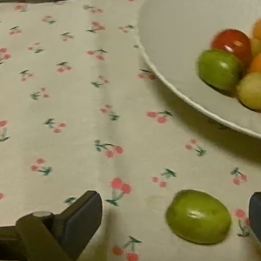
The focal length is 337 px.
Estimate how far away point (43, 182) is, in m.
0.185
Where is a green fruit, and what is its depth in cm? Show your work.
Location: (198, 216)
Opposite edges: (169, 203), (229, 233)
Size in the image = sqrt((229 - 169)^2 + (233 - 203)^2) = 67 px
Physical size: about 3.6 cm
Depth = focal length * physical size / size in the image = 337 * 3.6 / 67 = 18.1 cm
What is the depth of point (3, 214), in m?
0.166
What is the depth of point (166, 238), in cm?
17.9
